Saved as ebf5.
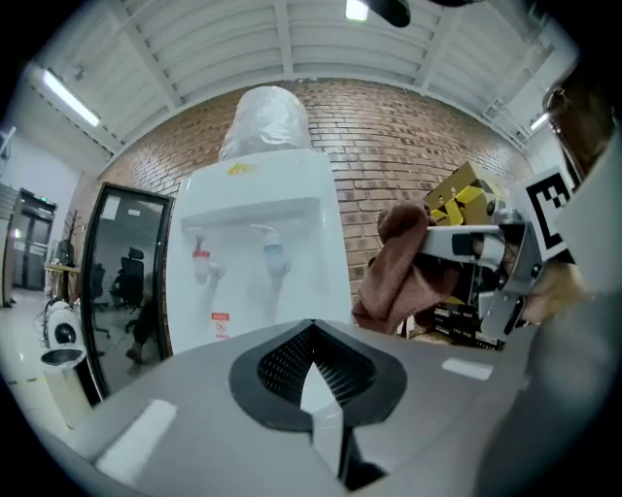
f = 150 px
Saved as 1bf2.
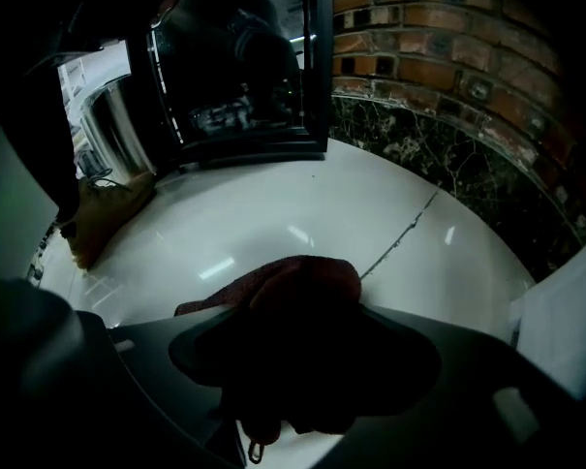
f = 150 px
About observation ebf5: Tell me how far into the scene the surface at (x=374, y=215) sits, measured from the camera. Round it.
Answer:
I'd estimate 65 cm.
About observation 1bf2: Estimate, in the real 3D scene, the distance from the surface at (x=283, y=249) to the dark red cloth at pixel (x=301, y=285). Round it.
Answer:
approx 7 cm
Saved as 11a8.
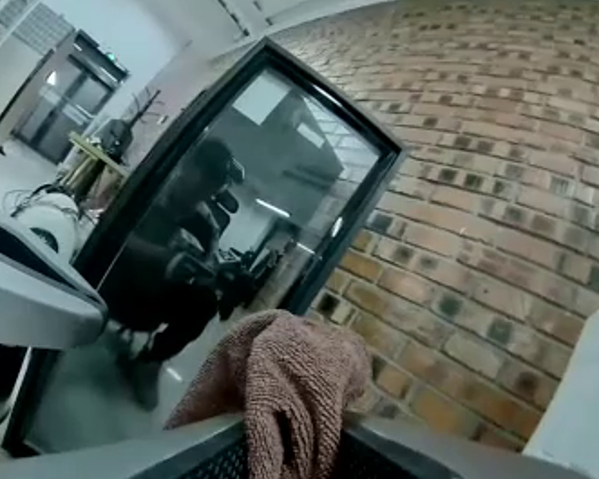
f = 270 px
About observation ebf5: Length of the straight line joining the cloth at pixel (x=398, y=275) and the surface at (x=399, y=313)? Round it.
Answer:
I'd say 4 cm.
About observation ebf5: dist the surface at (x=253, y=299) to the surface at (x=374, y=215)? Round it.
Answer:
Around 63 cm, point to point.
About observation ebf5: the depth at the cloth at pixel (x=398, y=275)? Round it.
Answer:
I'd estimate 13 cm.
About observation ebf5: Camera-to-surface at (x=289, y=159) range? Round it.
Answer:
Around 22 cm.
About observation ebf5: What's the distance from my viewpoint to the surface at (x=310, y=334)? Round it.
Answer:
Around 10 cm.
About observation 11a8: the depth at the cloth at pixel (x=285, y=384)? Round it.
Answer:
Approximately 8 cm.
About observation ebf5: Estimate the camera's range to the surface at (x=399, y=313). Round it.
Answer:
Roughly 12 cm.
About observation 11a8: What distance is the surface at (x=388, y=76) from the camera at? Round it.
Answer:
It's roughly 97 cm from the lens.
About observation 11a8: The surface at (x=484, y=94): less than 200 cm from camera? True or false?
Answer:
true
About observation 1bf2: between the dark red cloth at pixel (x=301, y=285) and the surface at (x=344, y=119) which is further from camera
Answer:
The surface at (x=344, y=119).
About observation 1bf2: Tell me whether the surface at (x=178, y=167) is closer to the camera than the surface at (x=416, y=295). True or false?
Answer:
false
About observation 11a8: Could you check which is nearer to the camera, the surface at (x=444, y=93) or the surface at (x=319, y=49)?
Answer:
the surface at (x=444, y=93)
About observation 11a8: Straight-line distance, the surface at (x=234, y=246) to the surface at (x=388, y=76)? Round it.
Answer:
Close to 92 cm.
